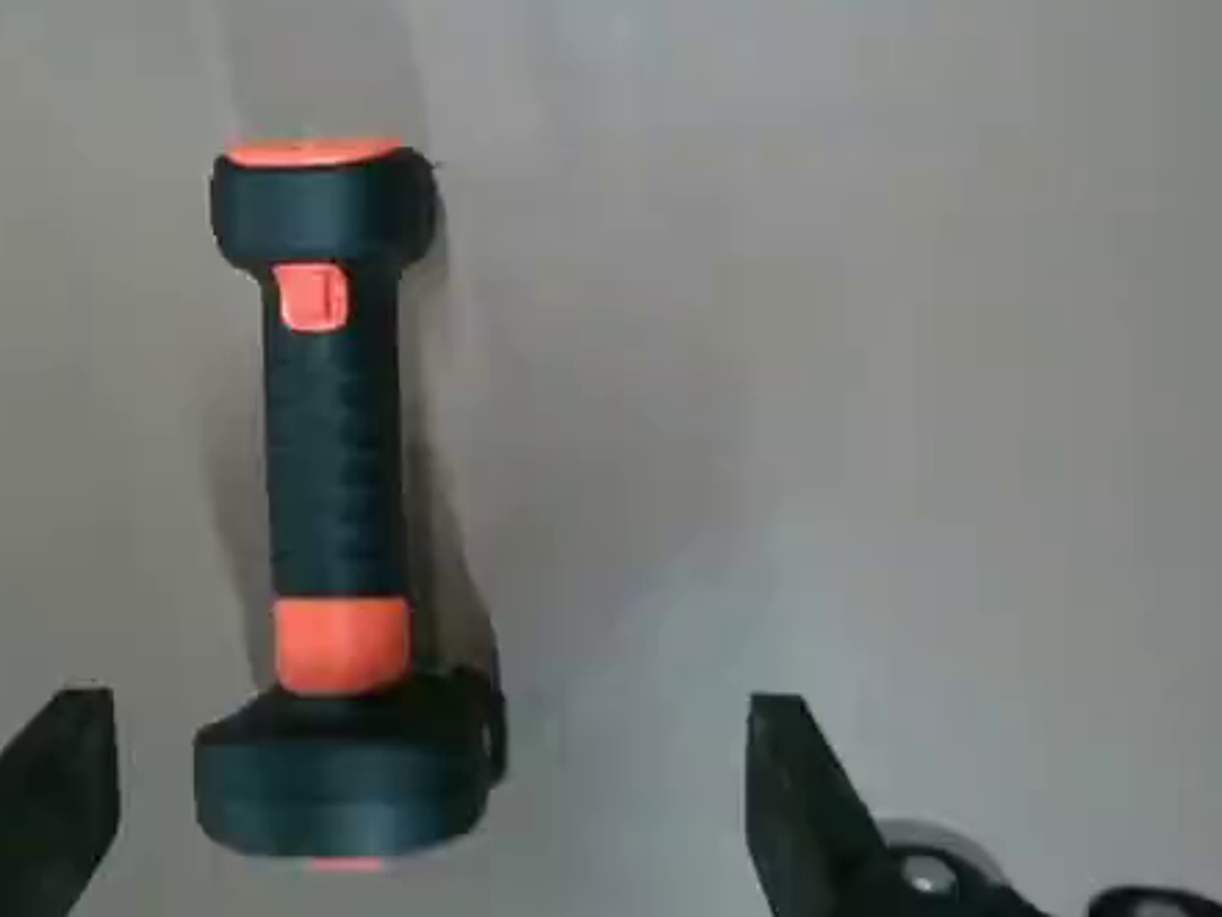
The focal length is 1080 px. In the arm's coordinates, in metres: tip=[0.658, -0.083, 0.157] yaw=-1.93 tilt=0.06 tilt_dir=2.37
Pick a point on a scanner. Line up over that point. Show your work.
Scanner: pixel (328, 488)
Spot straight below the gripper: (489, 441)
Gap right in the image ≈ -0.033 m
Gap up in the image ≈ 0.007 m (measured in the arm's xy plane; from this camera angle, the point appears below the landing spot)
Image right, in the arm's axes = (cos(yaw), sin(yaw)) = (cos(-1.93), sin(-1.93)) = (-0.352, -0.936)
Image up, in the arm's axes = (-sin(yaw), cos(yaw)) = (0.936, -0.352)
Move = gap right × image right + gap up × image up = -0.033 × (-0.352, -0.936) + 0.007 × (0.936, -0.352) = (0.018, 0.028) m
Goal = tip + move = (0.658, -0.083) + (0.018, 0.028) = (0.676, -0.055) m
Length of the move = √(0.018² + 0.028²) = 0.033 m
Lined up before moving (within 0.02 m)? 0.033 ≥ 0.02, so no
